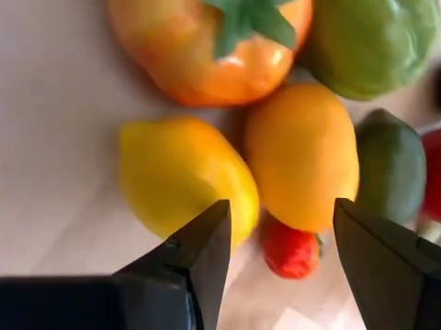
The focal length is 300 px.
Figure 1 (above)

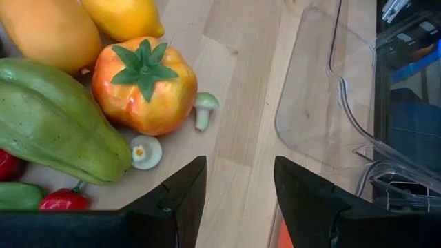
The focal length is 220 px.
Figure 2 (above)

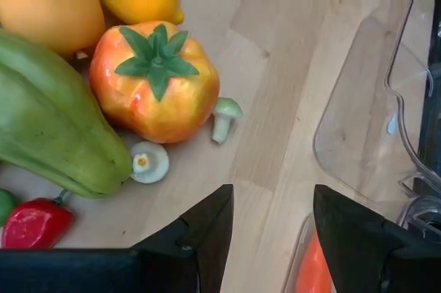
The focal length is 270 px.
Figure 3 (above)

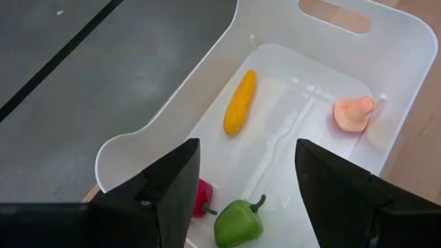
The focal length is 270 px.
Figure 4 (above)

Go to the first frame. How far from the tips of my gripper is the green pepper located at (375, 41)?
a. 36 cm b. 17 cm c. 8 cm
c. 8 cm
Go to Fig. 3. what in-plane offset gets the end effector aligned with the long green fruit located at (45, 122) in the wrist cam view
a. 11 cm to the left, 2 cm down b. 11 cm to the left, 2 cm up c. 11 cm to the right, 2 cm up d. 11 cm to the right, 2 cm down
b. 11 cm to the left, 2 cm up
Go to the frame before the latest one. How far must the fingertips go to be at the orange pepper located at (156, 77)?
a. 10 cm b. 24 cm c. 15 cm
a. 10 cm
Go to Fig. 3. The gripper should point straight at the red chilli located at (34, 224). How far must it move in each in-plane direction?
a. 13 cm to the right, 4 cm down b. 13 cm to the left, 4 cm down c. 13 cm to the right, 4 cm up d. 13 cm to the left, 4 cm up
b. 13 cm to the left, 4 cm down
